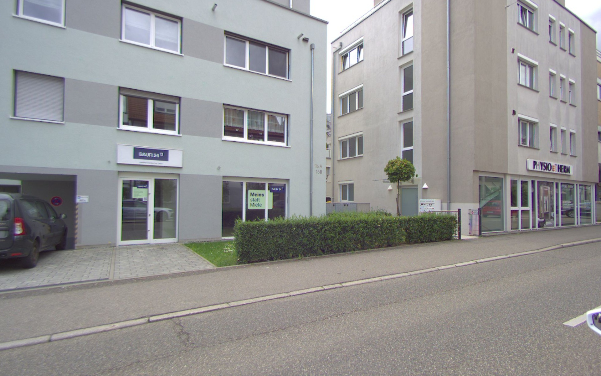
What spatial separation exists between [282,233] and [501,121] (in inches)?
467

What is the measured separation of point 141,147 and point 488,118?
13780mm

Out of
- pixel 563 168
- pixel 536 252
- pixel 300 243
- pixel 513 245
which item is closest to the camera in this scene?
pixel 300 243

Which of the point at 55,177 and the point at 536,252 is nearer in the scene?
the point at 536,252

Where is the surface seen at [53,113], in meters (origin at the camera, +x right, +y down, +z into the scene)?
(-7.47, -2.20, 9.23)

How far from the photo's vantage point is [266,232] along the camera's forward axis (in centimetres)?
747

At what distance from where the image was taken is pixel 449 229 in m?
11.0

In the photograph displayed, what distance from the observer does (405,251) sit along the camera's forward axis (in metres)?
8.70

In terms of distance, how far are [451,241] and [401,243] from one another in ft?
6.44

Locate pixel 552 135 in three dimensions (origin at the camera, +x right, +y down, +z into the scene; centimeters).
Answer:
(1335, -284, 1650)

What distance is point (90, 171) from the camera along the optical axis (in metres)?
9.53

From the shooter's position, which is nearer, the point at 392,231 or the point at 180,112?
the point at 392,231

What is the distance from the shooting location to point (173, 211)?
493 inches

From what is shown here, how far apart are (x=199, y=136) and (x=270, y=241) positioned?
18.3 feet

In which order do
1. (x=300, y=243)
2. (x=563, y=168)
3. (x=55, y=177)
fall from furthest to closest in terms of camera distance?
(x=563, y=168), (x=55, y=177), (x=300, y=243)

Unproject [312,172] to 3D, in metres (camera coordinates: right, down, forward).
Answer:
(0.43, -0.76, 13.69)

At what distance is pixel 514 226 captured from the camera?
47.8ft

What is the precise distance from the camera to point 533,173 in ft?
49.9

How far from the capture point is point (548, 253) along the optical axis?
900cm

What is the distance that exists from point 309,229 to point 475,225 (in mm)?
8301

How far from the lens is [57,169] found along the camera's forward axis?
910cm

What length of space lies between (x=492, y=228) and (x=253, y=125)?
36.8 feet

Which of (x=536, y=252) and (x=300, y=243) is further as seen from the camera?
(x=536, y=252)
